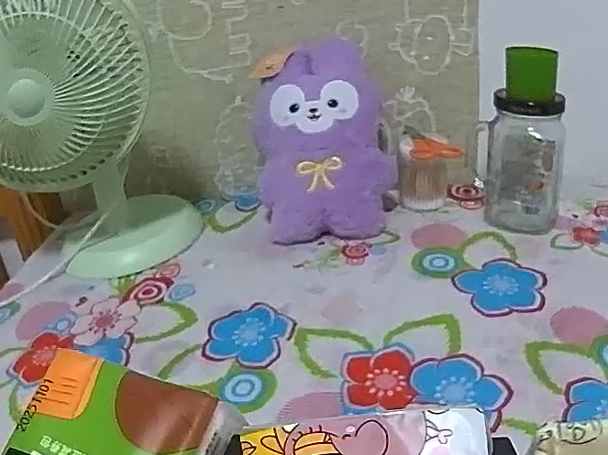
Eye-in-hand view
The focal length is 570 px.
Input: To carry something from the green fan over to the purple plush, which direction in the camera image does the arm travel, right or left?
Output: Right.
Input: If someone said the green fan is to the right of the purple plush in this photo, would they be wrong?
Output: Yes.
